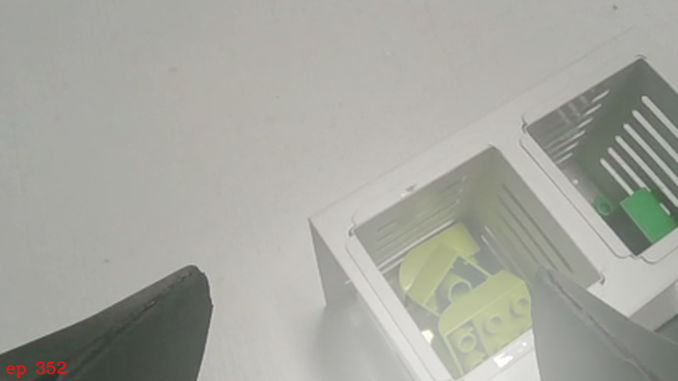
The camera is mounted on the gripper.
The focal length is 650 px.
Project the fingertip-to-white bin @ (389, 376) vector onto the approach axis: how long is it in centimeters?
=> 7.9
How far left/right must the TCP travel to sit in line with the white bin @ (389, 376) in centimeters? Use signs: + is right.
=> 0.1
